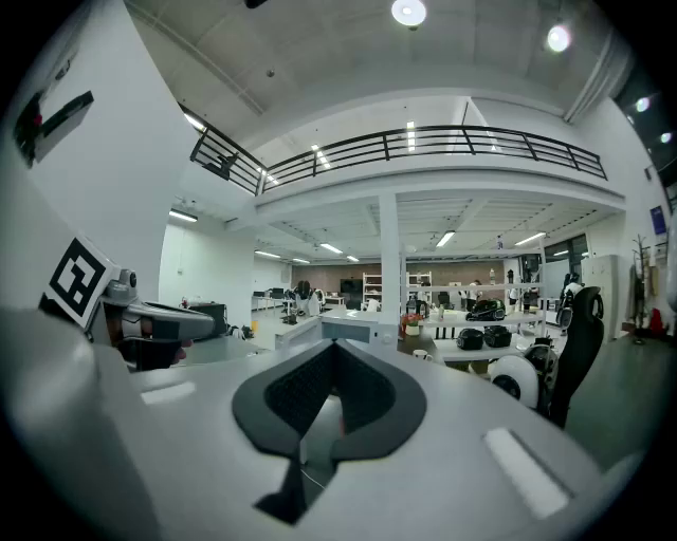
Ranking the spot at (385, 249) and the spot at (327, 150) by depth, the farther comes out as the spot at (327, 150).
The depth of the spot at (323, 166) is 2.52 meters.
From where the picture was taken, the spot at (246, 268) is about 3.95 meters away.
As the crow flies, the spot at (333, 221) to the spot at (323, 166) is 1.19 meters.
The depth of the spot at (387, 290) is 1.74 meters.
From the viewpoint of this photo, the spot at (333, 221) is 3.43 meters away.
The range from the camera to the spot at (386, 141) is 2.07 meters.
